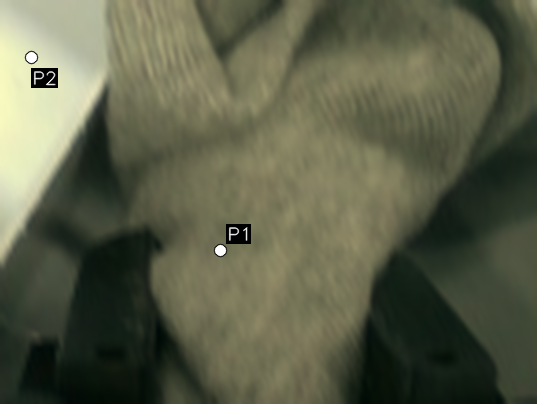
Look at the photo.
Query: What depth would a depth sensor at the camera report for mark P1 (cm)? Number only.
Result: 8.7
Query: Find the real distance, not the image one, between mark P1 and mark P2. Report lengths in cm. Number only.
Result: 7.0
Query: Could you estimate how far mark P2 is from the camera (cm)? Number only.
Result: 13.9
